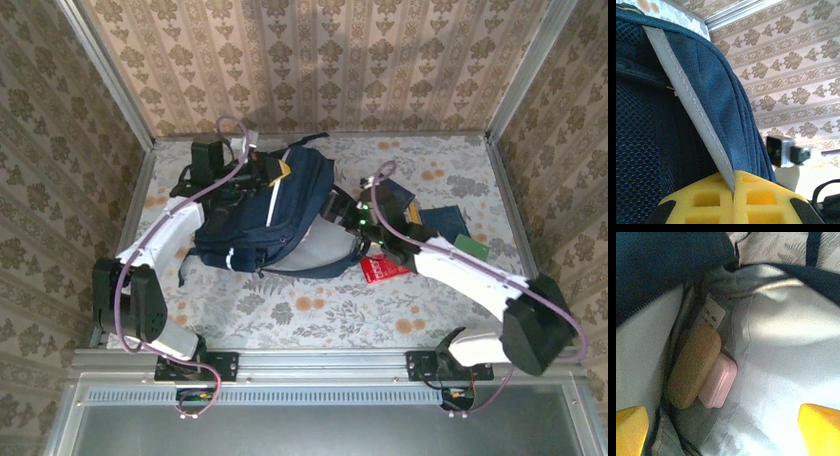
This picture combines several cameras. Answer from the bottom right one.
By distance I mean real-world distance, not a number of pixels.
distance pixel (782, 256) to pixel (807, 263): 59 millimeters
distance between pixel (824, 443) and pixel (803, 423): 17 millimeters
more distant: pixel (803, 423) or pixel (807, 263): pixel (807, 263)
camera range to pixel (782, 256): 343 millimeters
